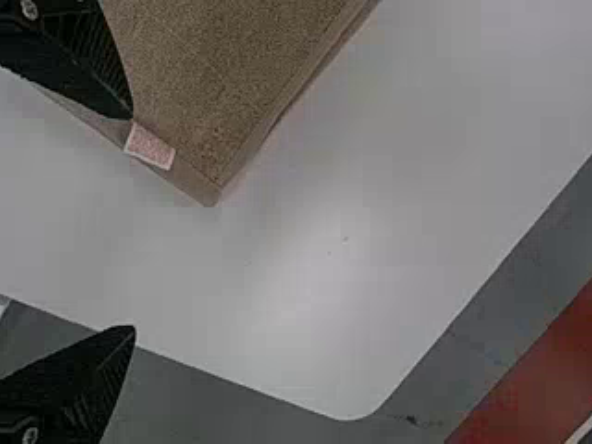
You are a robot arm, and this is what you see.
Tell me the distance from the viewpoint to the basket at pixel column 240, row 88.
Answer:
Not in frame.
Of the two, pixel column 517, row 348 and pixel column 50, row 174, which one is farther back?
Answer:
Pixel column 517, row 348.
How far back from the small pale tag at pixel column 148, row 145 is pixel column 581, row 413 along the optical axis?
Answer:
193.5 centimeters.
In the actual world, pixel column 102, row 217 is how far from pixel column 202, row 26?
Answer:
13.8 centimeters.
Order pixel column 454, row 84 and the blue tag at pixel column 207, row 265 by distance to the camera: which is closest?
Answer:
Not in the image.
